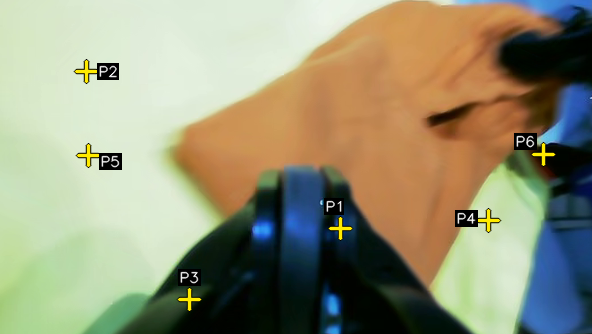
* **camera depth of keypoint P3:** 7.9 cm
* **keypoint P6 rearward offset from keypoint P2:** 41.7 cm
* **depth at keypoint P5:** 17.2 cm
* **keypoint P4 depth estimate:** 41.1 cm
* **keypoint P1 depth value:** 9.8 cm
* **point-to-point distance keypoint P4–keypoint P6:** 24.7 cm
